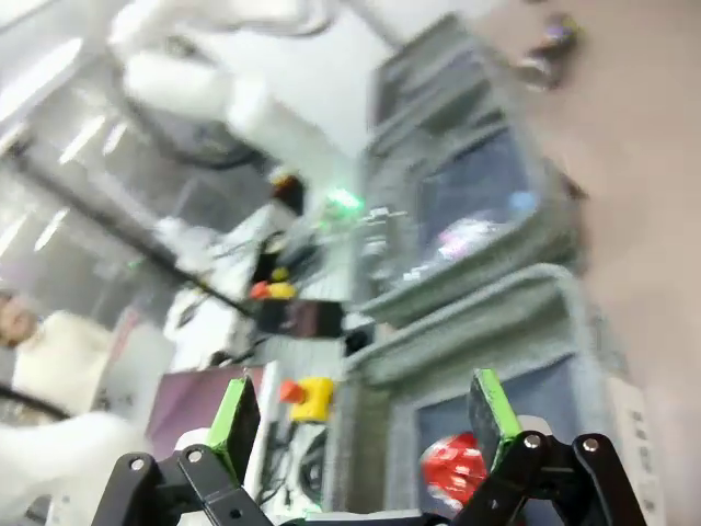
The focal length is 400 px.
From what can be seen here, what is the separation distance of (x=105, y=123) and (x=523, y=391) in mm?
3533

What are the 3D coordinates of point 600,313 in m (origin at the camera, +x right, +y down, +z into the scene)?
(0.205, 0.035, 0.283)

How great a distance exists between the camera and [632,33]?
38.2 centimetres

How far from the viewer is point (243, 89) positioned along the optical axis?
2.532 ft

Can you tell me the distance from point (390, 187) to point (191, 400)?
0.650 m

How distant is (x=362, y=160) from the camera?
1.793ft

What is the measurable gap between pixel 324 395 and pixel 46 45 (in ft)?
11.195

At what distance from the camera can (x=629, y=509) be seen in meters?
0.063

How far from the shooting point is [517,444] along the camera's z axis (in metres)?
0.092

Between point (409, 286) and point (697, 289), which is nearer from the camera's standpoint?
point (697, 289)

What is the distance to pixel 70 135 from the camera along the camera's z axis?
248.0cm

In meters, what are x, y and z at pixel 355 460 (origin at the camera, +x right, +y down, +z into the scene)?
(0.004, 0.166, 0.325)

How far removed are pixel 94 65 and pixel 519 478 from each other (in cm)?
378.7

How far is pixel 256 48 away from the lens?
1350 mm

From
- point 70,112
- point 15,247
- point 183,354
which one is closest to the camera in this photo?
point 183,354

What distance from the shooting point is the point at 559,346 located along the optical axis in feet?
0.928

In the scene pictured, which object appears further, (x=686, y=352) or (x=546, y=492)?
(x=686, y=352)

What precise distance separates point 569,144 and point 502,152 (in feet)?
0.311

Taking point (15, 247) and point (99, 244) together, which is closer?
point (15, 247)

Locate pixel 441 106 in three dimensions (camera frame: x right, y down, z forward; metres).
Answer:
(0.122, -0.221, 0.499)

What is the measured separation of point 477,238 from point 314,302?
40.4 cm

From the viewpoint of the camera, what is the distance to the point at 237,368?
83.0 cm

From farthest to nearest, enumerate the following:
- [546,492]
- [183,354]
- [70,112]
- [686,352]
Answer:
[70,112], [183,354], [686,352], [546,492]
